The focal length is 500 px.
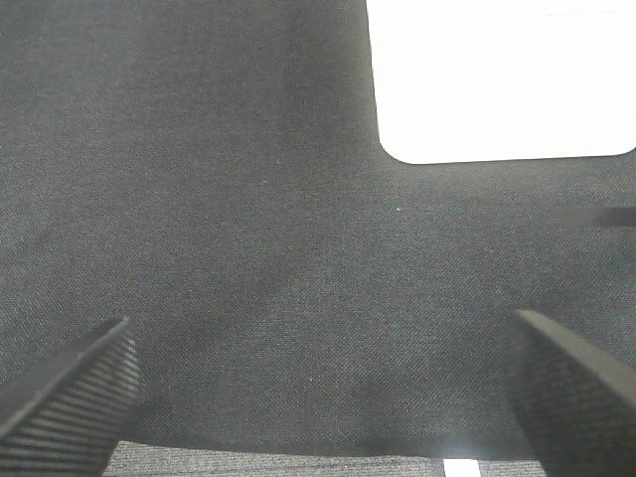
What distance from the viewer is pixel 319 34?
532 mm

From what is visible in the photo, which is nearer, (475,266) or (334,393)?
(334,393)

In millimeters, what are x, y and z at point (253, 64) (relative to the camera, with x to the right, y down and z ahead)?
(-66, -162, 512)

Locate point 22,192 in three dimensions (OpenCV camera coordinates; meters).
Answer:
(-0.256, -0.025, 0.435)

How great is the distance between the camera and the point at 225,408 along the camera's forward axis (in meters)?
0.327

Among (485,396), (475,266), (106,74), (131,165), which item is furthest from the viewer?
(106,74)

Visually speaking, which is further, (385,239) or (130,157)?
(130,157)

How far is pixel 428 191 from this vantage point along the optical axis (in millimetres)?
414

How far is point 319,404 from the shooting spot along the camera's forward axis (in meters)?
0.326

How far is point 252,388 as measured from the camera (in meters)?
0.334

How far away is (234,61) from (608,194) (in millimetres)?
369

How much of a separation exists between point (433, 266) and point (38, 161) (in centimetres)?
35.9

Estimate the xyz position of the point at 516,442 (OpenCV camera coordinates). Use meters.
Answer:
(0.121, 0.135, 0.307)

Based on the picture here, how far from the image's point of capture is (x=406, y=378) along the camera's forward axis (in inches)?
13.07

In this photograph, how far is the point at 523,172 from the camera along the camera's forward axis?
419 millimetres

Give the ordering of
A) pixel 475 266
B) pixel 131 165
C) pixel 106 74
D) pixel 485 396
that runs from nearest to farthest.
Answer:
1. pixel 485 396
2. pixel 475 266
3. pixel 131 165
4. pixel 106 74

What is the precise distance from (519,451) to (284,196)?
0.814 feet

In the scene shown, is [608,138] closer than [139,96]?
Yes

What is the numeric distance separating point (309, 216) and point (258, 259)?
0.056m

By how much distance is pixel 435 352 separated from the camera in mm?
340

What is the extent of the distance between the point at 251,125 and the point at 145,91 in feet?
0.395

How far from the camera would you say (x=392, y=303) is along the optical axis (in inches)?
14.22

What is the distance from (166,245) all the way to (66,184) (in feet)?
0.386
